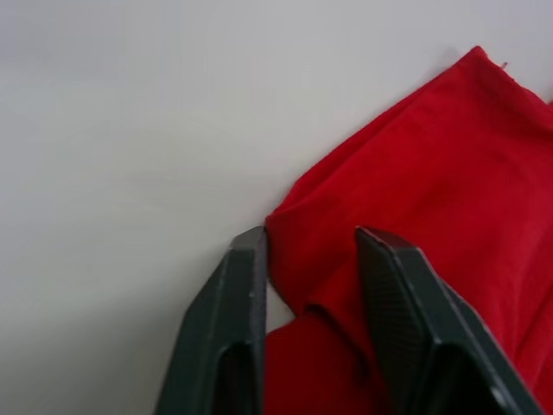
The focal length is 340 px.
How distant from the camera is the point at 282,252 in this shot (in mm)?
97

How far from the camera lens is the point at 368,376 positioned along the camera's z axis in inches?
3.16

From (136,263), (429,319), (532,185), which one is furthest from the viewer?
(532,185)

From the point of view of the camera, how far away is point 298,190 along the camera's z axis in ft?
0.339

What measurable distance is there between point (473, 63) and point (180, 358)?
16.1cm

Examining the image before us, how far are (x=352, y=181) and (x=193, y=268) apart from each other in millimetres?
56

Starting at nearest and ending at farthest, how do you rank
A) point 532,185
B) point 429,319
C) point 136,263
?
point 429,319 < point 136,263 < point 532,185

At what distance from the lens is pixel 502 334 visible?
94 millimetres

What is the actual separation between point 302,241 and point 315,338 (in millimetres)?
26

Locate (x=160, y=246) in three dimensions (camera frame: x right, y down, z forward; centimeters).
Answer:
(-3.2, 1.1, 9.3)

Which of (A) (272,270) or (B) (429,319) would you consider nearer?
(B) (429,319)

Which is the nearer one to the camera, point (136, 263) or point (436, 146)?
point (136, 263)

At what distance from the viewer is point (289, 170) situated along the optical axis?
11.3cm

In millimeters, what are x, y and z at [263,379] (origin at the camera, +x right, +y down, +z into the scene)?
(-2, 32, 63)

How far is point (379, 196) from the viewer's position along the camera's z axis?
0.369ft

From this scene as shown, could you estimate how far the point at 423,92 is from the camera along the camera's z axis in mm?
133

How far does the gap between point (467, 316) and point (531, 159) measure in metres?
0.107

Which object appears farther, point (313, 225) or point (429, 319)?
point (313, 225)

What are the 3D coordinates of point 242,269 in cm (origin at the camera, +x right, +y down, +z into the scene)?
(-0.7, 1.3, 7.0)

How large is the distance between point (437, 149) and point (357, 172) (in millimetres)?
40

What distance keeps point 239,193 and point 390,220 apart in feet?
0.164

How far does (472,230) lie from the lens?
0.114m

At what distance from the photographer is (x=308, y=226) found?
9.9 cm
